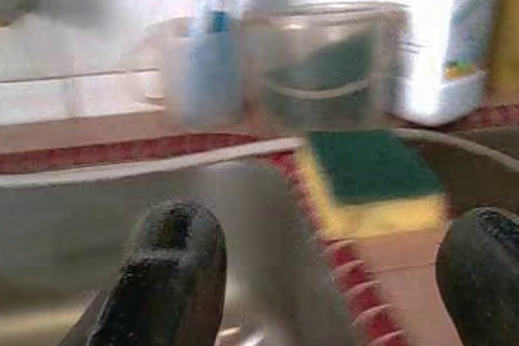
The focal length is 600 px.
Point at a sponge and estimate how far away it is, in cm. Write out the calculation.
Location: (370, 187)
Endpoints: (306, 186), (436, 179)
Apparent size = √((436 - 306)² + (186 - 179)²) = 130 px
Physical size ≈ 8.0 cm
Distance from the camera = focal length · physical size / apparent size = 600 · 8.0 / 130 = 36.9 cm
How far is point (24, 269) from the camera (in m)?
0.48
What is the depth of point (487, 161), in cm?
49.7
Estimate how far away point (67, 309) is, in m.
0.50
